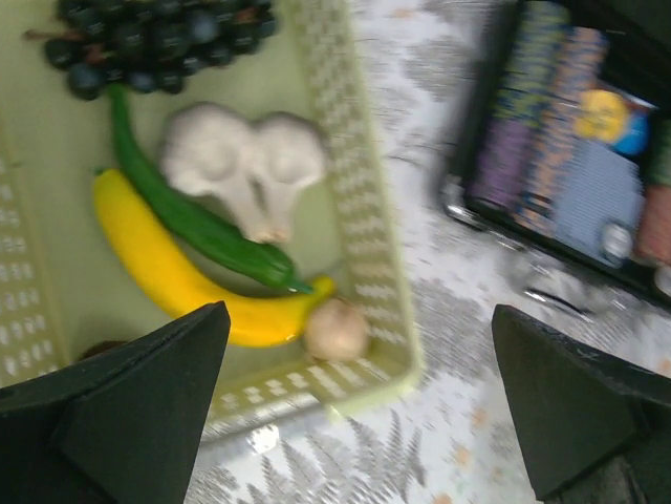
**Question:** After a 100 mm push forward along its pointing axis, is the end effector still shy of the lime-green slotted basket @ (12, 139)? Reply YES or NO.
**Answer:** YES

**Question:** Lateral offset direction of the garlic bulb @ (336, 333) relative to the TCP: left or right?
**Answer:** Left for the garlic bulb @ (336, 333).

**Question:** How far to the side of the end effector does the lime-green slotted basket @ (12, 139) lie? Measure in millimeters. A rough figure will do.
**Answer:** 209 mm to the left, approximately.

